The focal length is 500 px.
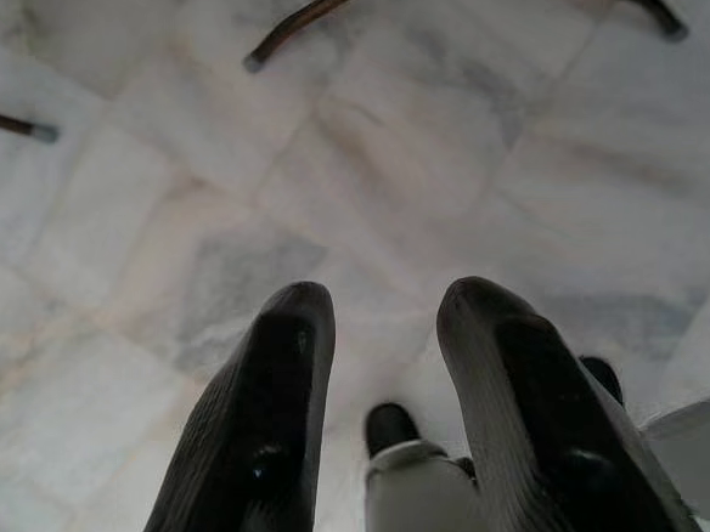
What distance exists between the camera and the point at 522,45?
2.561 ft

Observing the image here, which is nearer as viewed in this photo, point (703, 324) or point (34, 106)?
point (703, 324)

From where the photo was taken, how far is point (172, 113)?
2.575 ft

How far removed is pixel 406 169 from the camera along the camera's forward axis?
2.366ft

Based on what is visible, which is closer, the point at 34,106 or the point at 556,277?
the point at 556,277

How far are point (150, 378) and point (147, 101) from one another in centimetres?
44.2

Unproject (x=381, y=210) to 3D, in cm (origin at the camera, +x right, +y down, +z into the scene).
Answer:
(3.7, -7.8, 71.0)

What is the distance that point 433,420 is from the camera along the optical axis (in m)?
0.661

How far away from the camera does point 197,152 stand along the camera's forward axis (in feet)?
2.470

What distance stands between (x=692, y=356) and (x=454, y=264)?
33.9 centimetres

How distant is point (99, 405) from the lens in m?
0.689

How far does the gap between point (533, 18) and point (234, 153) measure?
1.724ft

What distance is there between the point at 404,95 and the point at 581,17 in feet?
1.090

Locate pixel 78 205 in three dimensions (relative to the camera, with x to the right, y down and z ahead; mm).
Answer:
(-420, -91, 749)

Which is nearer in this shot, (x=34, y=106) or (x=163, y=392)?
(x=163, y=392)

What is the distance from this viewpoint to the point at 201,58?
31.90 inches

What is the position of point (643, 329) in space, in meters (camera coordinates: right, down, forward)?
(0.391, 0.087, 0.670)

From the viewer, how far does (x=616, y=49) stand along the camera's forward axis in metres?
0.795

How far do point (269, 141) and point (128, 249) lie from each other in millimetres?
261

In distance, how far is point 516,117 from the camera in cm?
74.0

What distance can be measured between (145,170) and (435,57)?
0.480 m
